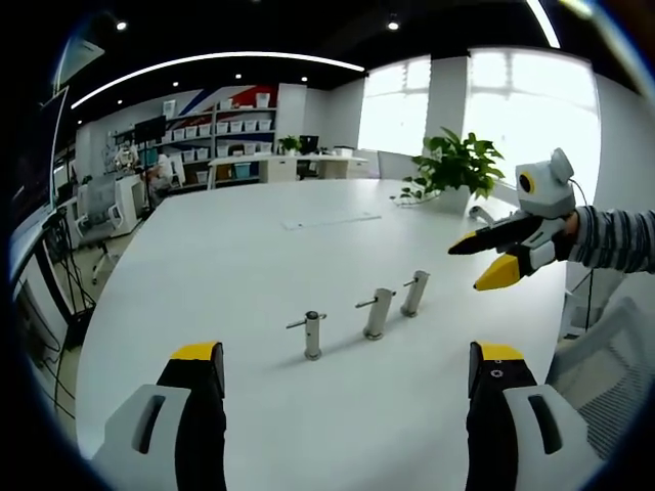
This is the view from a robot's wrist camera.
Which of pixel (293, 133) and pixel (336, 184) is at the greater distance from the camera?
Pixel (293, 133)
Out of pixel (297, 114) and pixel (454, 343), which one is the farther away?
Pixel (297, 114)
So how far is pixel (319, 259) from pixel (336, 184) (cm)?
75.9 centimetres
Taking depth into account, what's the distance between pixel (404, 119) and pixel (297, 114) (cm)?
287.5 centimetres
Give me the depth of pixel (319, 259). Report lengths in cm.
39.8 centimetres
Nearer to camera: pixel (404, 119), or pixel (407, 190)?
Pixel (407, 190)
